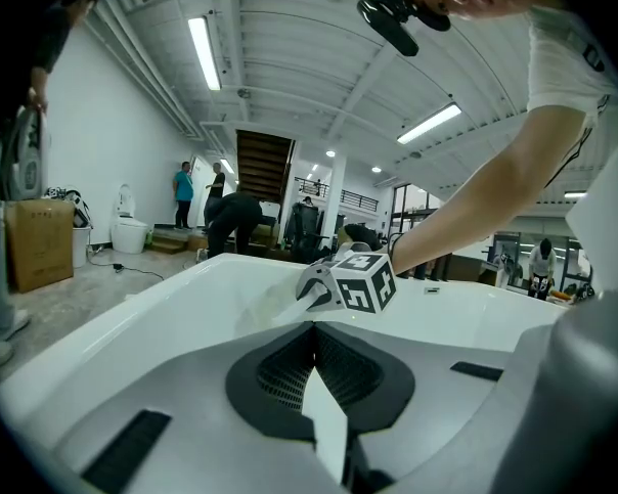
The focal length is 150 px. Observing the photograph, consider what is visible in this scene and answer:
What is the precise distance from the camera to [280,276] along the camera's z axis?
13.75 inches

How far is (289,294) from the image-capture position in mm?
351

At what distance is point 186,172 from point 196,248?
6.417 feet

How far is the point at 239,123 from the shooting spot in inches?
89.27

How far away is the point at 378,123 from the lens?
81.31 inches

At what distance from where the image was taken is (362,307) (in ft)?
0.634

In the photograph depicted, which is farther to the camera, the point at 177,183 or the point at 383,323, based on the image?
the point at 177,183

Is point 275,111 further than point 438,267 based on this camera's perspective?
Yes

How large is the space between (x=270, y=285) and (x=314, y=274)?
0.419 feet

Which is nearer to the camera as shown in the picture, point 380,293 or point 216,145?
point 380,293

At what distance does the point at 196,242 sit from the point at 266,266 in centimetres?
274.2

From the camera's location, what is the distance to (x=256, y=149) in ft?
10.270

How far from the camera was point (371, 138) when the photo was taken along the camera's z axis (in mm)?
2522

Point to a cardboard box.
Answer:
(39, 241)

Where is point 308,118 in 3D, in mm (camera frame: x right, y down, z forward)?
(-13, -2344, 2311)

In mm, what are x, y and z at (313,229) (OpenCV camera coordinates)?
(96, -367, 3212)

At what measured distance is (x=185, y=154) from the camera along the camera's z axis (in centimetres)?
266.1

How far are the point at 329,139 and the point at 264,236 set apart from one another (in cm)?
225.3
